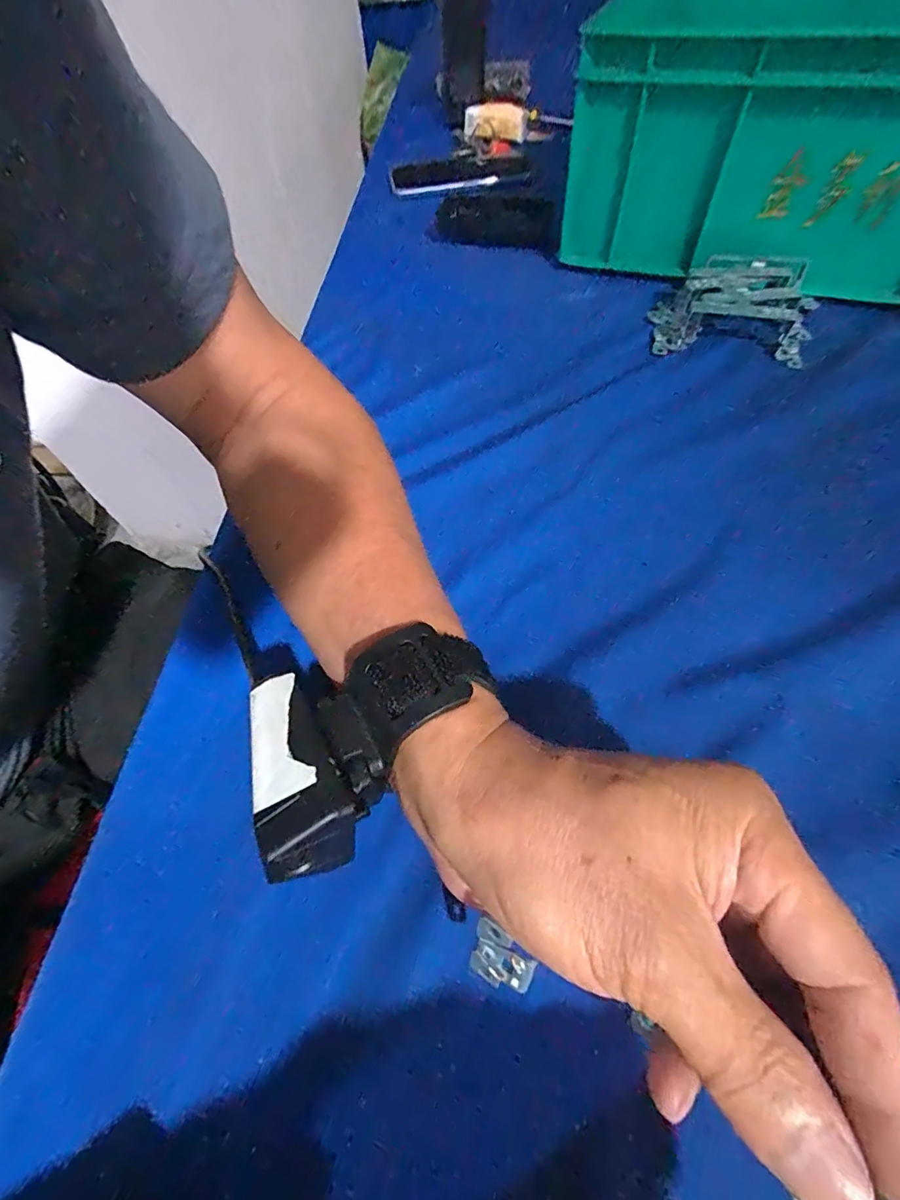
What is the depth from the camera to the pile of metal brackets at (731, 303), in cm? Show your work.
Opposite edges: (647, 316), (810, 332)
Physical size across the line of sight: about 12.5 cm
Size in pixels = sqrt((810 - 647)^2 + (332 - 316)^2) = 164 px
Focal length: about 480 px
Depth = focal length * physical size / size in pixels = 480 * 12.5 / 164 = 36.6 cm
